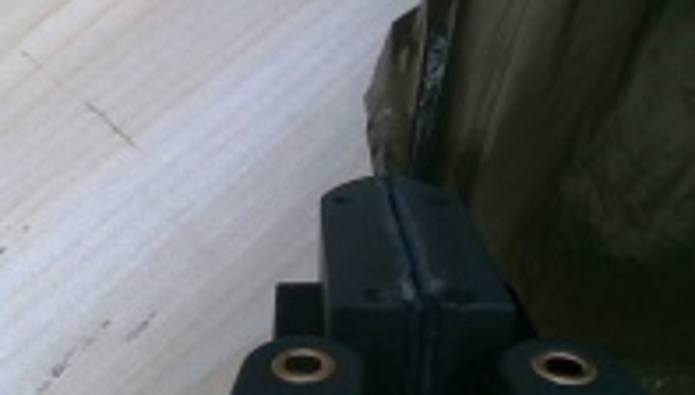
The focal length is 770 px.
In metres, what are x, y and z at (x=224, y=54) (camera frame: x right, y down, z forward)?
(-0.034, -0.040, 0.211)

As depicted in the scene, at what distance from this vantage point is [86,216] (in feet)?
0.612

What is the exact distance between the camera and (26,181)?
0.622 ft

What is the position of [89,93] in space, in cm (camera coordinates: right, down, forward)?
(-6.9, -2.8, 20.3)

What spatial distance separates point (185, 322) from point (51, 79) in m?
0.079

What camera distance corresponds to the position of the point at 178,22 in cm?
21.5

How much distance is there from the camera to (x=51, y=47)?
0.208m

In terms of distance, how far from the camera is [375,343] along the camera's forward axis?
0.081m

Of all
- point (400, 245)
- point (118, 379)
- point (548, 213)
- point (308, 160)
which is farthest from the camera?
point (308, 160)

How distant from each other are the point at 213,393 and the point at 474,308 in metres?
0.104

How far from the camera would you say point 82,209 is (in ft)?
0.615

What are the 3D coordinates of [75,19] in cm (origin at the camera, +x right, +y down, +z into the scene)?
(-7.7, -5.1, 21.3)

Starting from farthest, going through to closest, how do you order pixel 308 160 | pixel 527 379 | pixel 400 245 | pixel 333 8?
pixel 333 8 → pixel 308 160 → pixel 400 245 → pixel 527 379

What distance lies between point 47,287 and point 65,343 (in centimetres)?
1.5

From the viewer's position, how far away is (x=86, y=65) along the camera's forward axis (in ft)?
0.678

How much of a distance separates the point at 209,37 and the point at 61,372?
9.8cm

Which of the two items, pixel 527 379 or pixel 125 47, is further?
pixel 125 47

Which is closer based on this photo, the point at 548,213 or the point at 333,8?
the point at 548,213

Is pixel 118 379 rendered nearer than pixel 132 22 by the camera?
Yes

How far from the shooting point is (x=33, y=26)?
211mm

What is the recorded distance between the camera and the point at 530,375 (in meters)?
0.072
